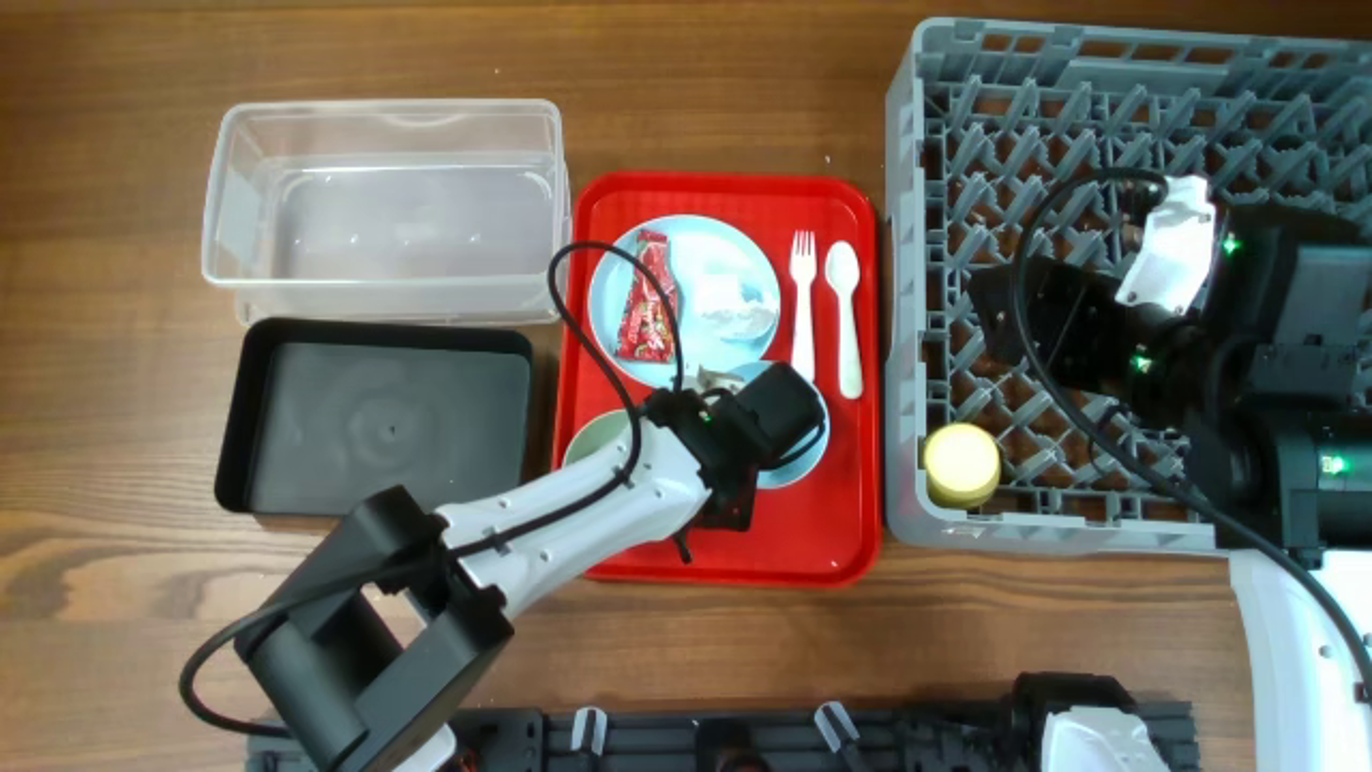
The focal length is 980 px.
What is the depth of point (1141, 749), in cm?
63.3
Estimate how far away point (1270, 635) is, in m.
0.43
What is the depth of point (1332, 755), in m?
0.40
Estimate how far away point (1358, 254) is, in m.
0.43
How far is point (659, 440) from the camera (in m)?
0.58
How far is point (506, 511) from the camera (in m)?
0.48
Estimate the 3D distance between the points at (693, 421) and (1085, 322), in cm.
23.6
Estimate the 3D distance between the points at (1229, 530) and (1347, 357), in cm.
9.8
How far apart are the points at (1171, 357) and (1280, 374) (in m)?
0.08
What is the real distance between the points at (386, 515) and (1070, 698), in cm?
50.0
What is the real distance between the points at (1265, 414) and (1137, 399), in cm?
11.0
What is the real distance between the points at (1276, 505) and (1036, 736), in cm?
33.7
